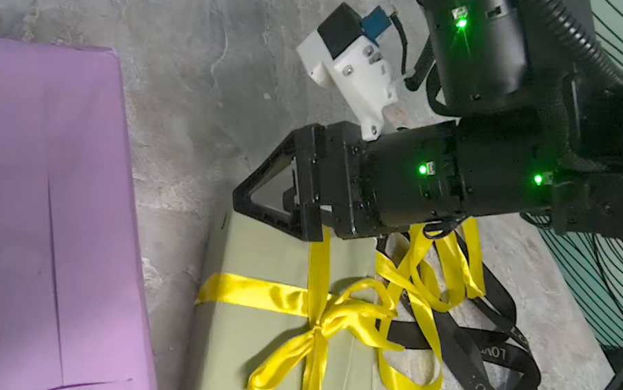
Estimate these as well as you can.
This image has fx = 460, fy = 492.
Of the surface at (16, 34) and the surface at (596, 212), the lower depth value goes to the surface at (596, 212).
Of the surface at (380, 319) and the surface at (80, 202), the lower depth value goes to the surface at (80, 202).
Of the surface at (37, 80) and the surface at (554, 367), the lower depth value goes to the surface at (37, 80).
The surface at (529, 379) lies at roughly 486 mm from the camera.
Taking depth into account, the surface at (554, 367) and the surface at (16, 34) are 635 mm apart.
Straight-line distance, the surface at (37, 80) to the surface at (380, 319): 297 mm.
